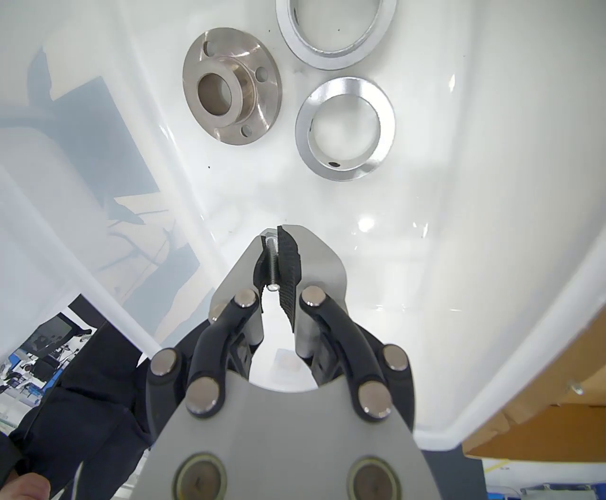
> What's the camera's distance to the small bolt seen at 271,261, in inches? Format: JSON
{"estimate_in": 4.9}
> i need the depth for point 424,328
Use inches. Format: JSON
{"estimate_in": 8.4}
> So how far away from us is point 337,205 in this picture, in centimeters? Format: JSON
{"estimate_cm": 15.4}
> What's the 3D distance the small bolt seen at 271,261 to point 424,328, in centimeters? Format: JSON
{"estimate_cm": 18.2}
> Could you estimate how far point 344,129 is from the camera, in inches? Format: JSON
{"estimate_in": 4.8}
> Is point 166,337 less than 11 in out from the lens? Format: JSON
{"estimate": true}
